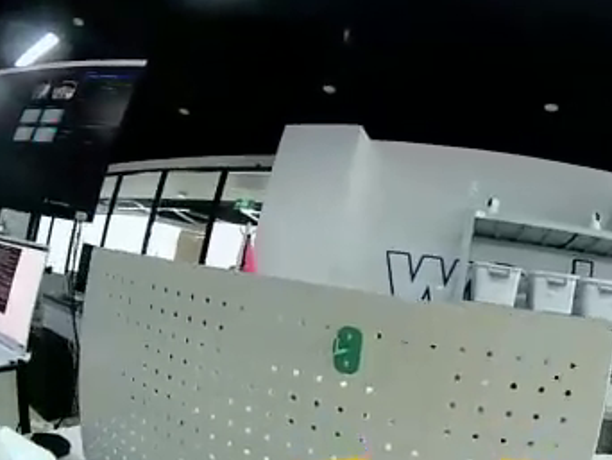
Q: Checking: how far is the surface at column 163, row 274 from my camera right now? (Unit: metres) Leave out the unit.
A: 0.47
Q: Tell me the distance from the viewpoint to the surface at column 535, row 255. (Unit: metres) Leave out the unit.
A: 2.37
Q: ok so the surface at column 340, row 206 and the surface at column 541, row 233, which one is further away from the camera in this shot
A: surface at column 340, row 206
Q: From the surface at column 163, row 274, how far is the surface at column 380, row 221? (Unit: metres) Leave out the unit.
A: 2.62
Q: So how far away from us is the surface at column 557, row 366 in this picture? (Unit: metres) Leave out the unit.
A: 0.26
Q: For this image, determine the depth of the surface at column 569, row 204. (Unit: metres) Leave out the unit.
A: 2.38
Q: depth of the surface at column 380, row 221
(Unit: metres) Leave out the unit.
A: 2.97
